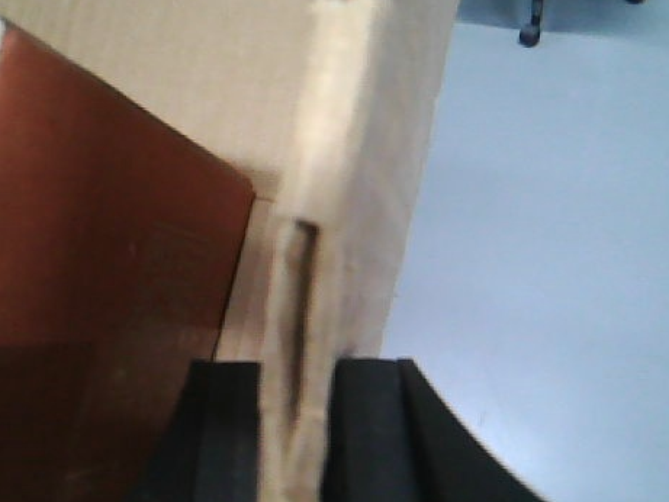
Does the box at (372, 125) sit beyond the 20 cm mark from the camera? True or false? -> false
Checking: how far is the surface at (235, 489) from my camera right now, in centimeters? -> ~8.5 cm
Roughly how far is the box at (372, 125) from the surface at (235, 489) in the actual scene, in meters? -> ~0.057 m
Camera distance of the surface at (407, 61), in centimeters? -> ~14.0 cm
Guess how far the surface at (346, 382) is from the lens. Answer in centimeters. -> ~10.1 cm
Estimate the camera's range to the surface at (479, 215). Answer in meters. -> ~1.201 m
